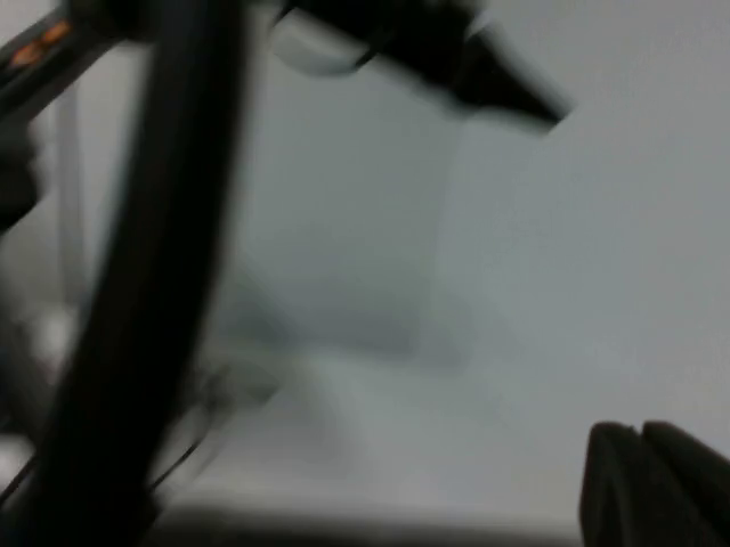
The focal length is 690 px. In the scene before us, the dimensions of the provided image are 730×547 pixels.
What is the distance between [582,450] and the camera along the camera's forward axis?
3.222 feet

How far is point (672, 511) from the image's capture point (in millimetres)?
86
